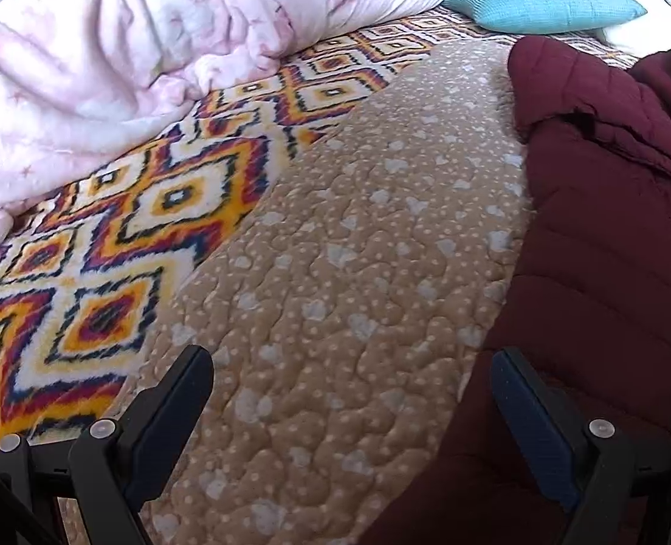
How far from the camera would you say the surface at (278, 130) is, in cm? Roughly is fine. 32 cm
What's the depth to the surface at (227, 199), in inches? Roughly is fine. 11 in
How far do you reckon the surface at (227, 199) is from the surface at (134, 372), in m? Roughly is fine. 0.15 m
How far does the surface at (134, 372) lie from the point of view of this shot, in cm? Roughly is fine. 17 cm
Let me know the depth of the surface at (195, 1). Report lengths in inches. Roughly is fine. 15 in
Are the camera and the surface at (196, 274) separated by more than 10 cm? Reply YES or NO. YES
